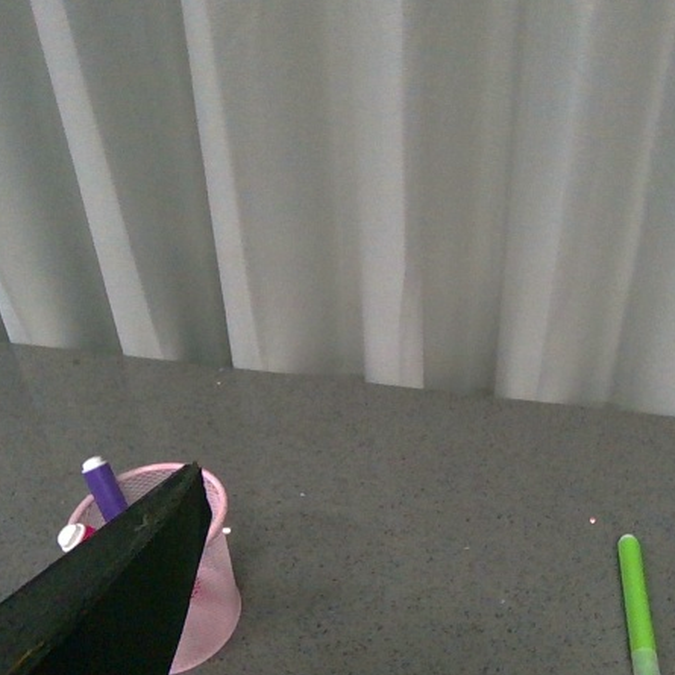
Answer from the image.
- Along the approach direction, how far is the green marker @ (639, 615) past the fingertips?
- 0.176 m.
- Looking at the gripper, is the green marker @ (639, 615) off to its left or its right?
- Right.
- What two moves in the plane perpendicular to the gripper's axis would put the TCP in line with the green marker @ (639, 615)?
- 0.150 m right, then 0.275 m down.
